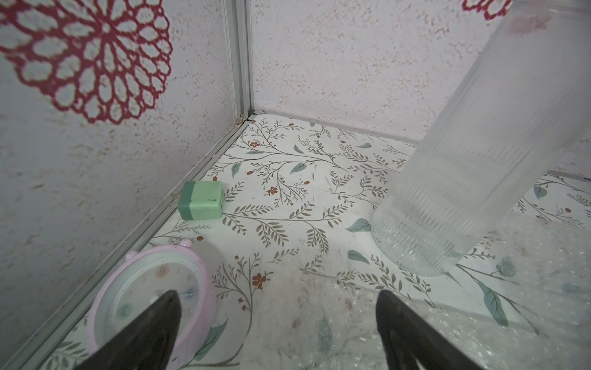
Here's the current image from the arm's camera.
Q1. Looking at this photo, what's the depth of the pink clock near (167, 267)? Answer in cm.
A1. 17.9

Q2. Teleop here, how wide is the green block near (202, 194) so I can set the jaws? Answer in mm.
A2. 45

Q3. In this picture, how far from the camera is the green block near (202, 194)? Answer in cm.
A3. 23.2

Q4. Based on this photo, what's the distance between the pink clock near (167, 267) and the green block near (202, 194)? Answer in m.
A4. 0.078

